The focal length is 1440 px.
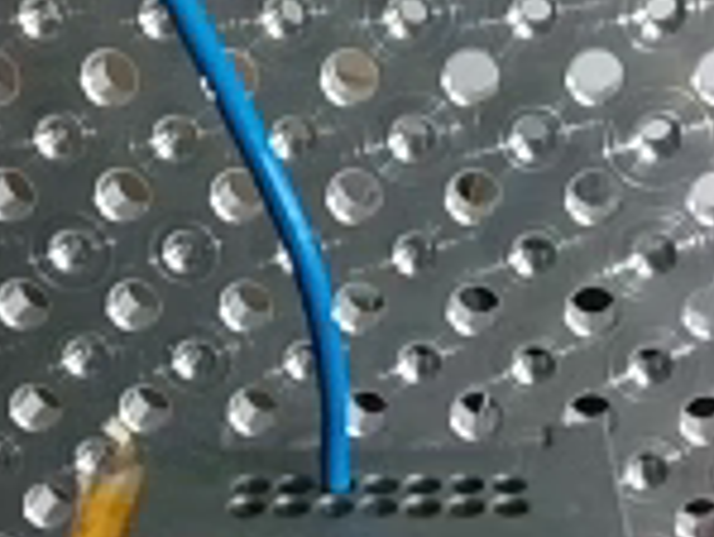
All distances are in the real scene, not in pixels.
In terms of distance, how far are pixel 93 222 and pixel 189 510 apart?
13.7 centimetres

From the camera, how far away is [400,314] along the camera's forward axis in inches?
9.80

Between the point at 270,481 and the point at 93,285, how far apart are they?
0.451 ft

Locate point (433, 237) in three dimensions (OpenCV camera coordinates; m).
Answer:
(0.013, -0.005, 0.244)

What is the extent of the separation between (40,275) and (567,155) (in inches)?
3.71

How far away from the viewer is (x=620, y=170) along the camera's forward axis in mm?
235

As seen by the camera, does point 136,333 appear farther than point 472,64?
Yes

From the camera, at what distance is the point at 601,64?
0.755 ft

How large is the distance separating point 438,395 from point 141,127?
69mm

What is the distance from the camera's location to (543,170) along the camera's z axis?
23.7cm

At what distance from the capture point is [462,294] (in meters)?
0.25

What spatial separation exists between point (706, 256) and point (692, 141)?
0.065ft

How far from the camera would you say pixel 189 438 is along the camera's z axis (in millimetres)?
262

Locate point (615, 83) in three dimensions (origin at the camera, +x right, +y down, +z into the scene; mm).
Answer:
(42, -30, 231)

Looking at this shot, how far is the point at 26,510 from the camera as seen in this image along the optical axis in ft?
0.89

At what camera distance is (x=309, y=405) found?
25.7 cm

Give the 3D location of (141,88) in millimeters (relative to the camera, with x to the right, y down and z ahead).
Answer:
(-36, -30, 243)

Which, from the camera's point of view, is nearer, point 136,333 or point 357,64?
point 357,64

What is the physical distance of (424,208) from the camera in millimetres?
242

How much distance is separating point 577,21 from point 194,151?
2.64 inches
